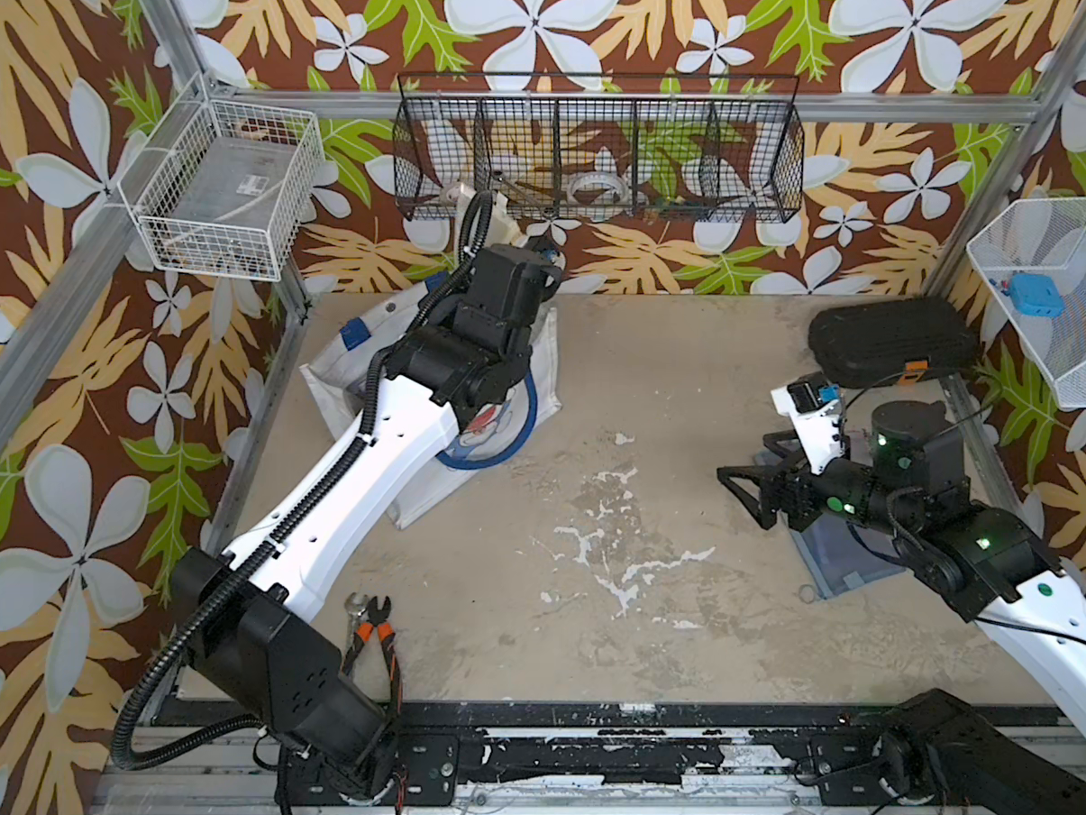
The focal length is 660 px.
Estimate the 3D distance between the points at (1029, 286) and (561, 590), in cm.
75.1
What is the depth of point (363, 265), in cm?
122.1
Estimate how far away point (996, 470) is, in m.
1.07
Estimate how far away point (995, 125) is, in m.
1.00
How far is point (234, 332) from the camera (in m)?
1.06
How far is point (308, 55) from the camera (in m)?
0.91
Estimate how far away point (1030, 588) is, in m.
0.49
